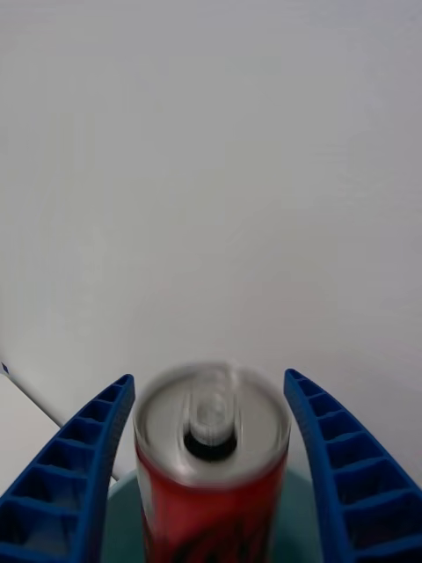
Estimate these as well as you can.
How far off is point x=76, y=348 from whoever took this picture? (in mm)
Approximately 426 mm.
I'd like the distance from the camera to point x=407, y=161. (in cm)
About 14.3 cm from the camera.
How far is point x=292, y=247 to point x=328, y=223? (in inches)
Somewhere around 1.0 in.
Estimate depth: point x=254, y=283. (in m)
It's about 0.215 m away.
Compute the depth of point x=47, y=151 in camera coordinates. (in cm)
It's roughly 33.0 cm from the lens.
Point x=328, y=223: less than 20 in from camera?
yes
